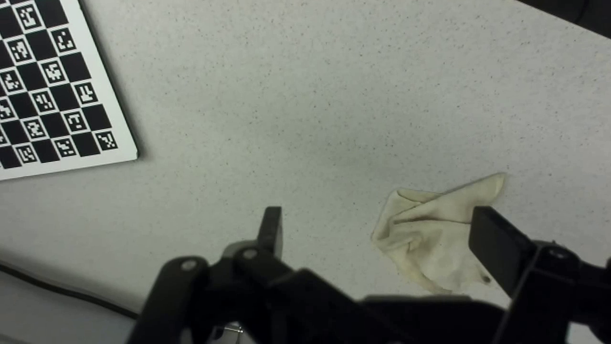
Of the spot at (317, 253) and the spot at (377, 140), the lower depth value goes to the spot at (377, 140).
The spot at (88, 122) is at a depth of 0.439 m.
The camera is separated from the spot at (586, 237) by 0.445 m.
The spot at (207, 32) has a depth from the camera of 0.390 m.
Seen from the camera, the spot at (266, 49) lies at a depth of 0.391 m.
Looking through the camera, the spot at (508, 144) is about 0.406 m away.
